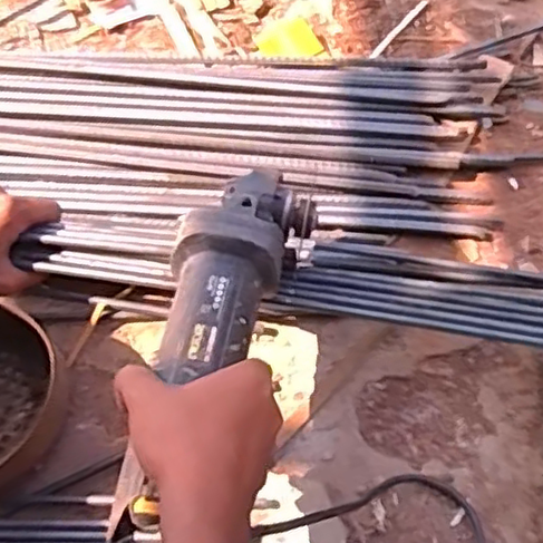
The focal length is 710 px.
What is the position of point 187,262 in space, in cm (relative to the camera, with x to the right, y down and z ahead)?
(-5.4, -0.7, 49.3)

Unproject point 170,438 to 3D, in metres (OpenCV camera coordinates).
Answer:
(-0.051, 0.088, 0.392)

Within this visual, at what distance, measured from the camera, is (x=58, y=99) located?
69.8cm

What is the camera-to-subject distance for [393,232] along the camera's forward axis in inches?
24.61

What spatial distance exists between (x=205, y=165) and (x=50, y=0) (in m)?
0.275

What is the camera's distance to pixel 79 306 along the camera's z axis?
0.625 m

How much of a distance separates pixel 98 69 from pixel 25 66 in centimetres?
7.3

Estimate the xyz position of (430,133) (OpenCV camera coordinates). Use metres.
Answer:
(0.148, -0.128, 0.641)

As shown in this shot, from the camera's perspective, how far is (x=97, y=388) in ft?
2.010

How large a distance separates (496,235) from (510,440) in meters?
0.178

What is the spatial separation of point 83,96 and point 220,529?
0.471m

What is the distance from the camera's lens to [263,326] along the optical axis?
2.002ft

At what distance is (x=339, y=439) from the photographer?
1.868 feet

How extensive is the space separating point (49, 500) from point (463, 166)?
43.8cm

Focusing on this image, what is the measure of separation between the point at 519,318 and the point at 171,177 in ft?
1.091

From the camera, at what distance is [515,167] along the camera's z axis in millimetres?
633

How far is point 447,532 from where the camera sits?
0.537 metres

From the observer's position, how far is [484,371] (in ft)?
1.893
